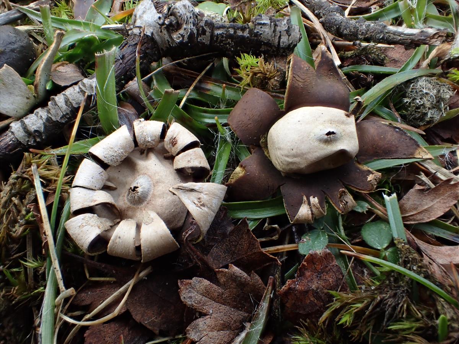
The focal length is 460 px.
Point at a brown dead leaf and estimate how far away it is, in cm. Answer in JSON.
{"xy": [224, 247], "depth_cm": 18.8}
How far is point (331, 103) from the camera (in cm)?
19.7
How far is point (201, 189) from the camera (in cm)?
17.8
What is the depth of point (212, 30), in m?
0.21
